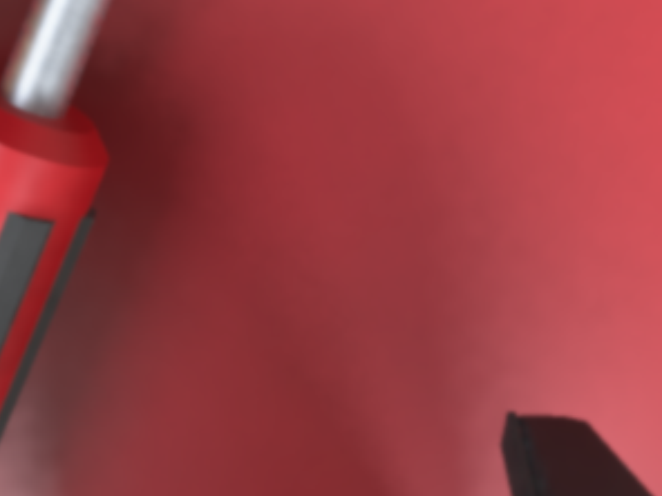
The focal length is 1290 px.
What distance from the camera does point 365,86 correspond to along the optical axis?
0.567ft

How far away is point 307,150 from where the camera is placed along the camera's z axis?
17.4 cm

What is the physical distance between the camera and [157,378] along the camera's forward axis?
0.18 meters

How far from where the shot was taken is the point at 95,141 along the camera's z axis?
152 mm

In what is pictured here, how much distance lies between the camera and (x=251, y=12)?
166 millimetres

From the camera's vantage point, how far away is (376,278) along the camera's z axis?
184 mm

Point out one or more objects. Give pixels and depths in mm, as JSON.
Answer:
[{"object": "screwdriver", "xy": [12, 157], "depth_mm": 142}]
